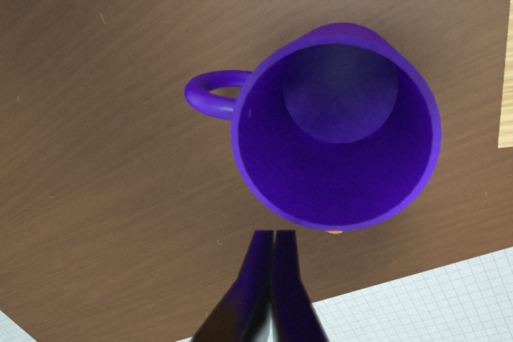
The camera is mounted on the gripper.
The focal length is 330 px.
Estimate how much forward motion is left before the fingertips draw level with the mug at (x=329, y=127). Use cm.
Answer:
11.2cm
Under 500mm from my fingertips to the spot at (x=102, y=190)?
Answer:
yes
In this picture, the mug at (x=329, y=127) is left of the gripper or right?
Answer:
right
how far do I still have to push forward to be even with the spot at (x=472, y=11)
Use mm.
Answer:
97mm
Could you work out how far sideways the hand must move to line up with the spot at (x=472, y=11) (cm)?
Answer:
right 11.1cm
